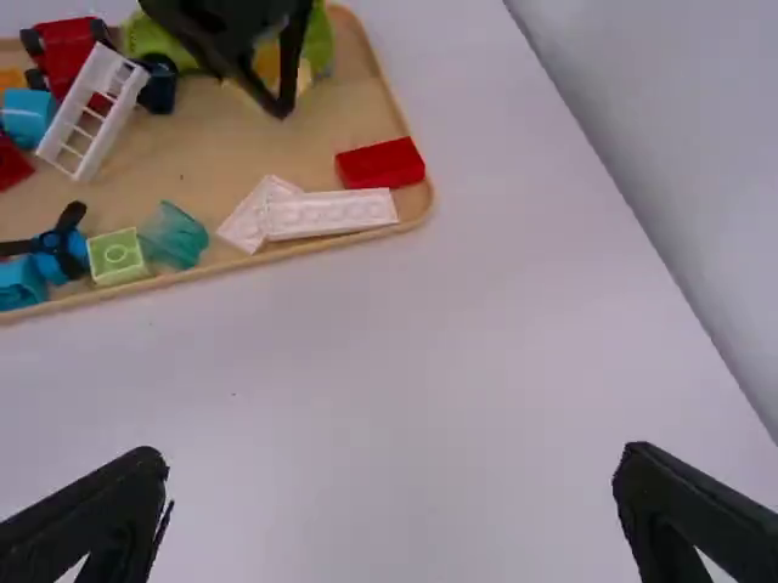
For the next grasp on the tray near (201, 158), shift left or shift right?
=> left
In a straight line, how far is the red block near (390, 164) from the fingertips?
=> 310 millimetres
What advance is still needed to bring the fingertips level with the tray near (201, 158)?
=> 322 millimetres
